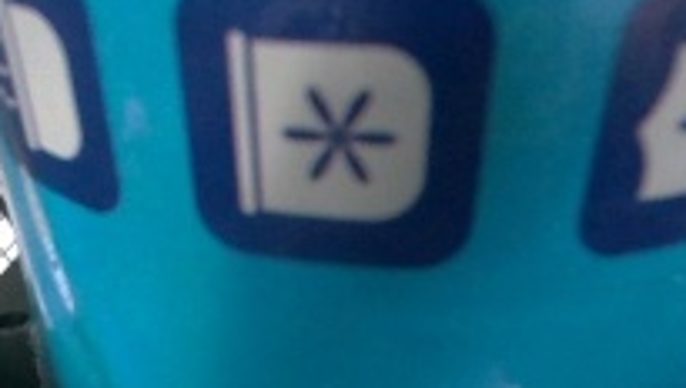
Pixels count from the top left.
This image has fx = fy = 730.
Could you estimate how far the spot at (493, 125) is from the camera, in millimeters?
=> 41 millimeters
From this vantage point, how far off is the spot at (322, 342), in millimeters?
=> 48 millimeters
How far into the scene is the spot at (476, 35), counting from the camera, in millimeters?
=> 38 millimeters
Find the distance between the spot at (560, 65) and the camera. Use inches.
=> 1.6 inches
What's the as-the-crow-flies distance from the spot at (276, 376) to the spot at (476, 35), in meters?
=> 0.026 meters
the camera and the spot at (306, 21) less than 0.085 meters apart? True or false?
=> true
